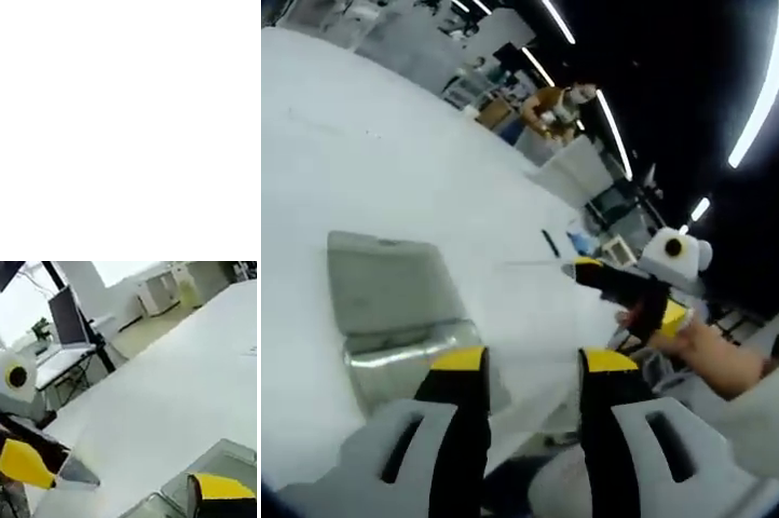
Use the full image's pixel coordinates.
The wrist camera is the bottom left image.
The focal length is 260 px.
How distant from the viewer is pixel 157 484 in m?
0.39

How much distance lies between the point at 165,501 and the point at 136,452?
7.17 inches

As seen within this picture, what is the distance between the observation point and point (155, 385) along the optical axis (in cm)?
69.6

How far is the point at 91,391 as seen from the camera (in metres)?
0.89

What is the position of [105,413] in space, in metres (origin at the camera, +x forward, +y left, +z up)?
(0.692, 0.059, -0.064)

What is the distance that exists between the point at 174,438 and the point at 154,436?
1.93 inches

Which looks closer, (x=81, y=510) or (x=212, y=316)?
(x=81, y=510)

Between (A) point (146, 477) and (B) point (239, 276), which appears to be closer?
(A) point (146, 477)

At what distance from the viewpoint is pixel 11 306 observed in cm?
381.7

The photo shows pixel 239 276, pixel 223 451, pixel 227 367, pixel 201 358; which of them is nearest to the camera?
pixel 223 451

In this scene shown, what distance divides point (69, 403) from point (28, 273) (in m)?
3.70

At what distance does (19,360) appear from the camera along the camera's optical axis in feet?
0.85

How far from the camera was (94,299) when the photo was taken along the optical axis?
4.62 metres

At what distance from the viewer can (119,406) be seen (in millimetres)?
691

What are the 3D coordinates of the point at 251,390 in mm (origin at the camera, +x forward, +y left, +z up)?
(461, -233, -7)

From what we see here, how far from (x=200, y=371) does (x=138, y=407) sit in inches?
6.81

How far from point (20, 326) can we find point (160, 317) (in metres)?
2.43

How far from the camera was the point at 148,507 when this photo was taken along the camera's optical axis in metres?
0.31

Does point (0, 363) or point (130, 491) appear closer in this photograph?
point (0, 363)

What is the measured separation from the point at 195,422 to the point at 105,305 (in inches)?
179.89

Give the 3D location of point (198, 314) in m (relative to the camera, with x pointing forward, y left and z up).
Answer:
(1.044, -0.302, 0.305)

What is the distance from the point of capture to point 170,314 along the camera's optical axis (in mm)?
4458

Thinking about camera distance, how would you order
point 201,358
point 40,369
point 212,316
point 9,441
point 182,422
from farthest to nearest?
point 40,369
point 212,316
point 201,358
point 182,422
point 9,441
